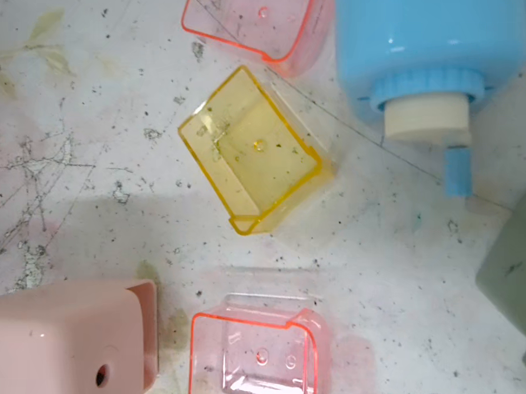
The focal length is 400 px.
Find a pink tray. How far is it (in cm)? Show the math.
Pixel: (254, 378)
Edge pixels: (188, 374), (321, 382)
Apparent size = √((321 − 188)² + (382 − 374)²) = 133 px
True size ≈ 7.3 cm
Depth = focal length × true size ÷ apparent size = 400 × 7.3 ÷ 133 = 22.0 cm
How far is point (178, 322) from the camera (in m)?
0.219
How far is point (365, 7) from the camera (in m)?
0.114
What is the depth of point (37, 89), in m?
0.248
